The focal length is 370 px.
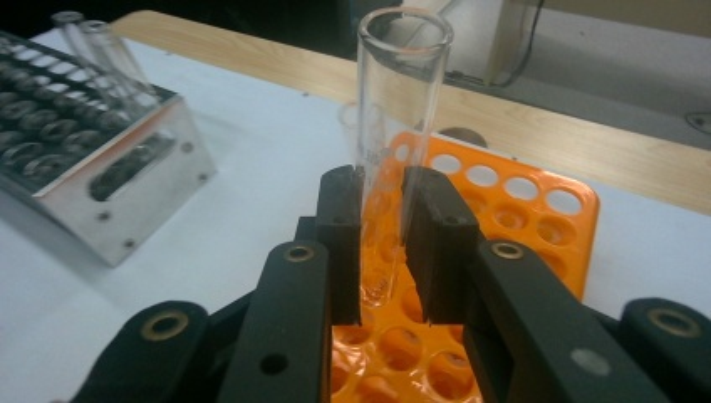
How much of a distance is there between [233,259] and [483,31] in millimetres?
1989

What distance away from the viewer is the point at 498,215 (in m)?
0.20

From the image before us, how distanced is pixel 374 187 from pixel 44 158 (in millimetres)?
222

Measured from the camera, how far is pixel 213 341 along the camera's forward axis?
6.3 centimetres

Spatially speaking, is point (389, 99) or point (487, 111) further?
point (487, 111)

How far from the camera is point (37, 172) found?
20.0cm

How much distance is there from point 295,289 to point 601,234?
0.25m

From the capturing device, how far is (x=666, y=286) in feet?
0.71

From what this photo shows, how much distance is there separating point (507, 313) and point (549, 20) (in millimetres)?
2285

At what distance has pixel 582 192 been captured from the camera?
20.0 cm

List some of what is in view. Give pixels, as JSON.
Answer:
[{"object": "clear test tube", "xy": [394, 126]}]

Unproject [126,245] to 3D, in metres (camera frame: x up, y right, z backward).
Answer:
(-0.030, -0.154, -0.245)

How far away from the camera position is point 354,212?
0.08 metres

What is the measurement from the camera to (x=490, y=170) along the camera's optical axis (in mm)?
219

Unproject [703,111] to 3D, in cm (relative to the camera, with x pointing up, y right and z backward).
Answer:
(33.2, 129.2, -134.5)

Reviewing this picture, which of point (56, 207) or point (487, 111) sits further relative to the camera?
point (487, 111)

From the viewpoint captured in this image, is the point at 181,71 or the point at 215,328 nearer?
the point at 215,328

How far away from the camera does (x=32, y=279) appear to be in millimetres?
242
